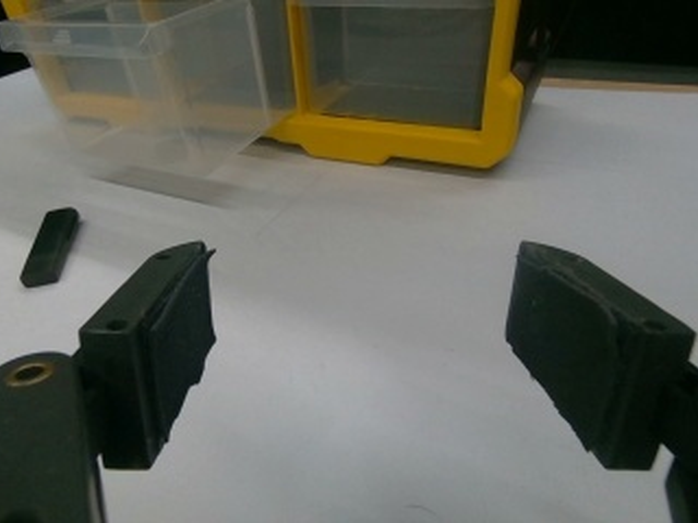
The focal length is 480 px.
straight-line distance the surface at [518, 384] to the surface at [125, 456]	13.6 centimetres
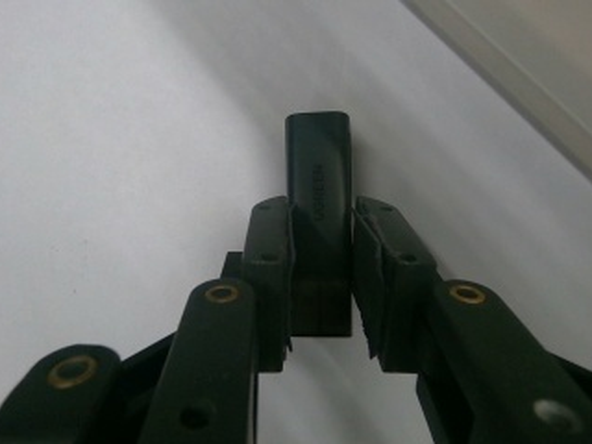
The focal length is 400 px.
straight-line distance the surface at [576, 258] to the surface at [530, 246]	1.4 centimetres
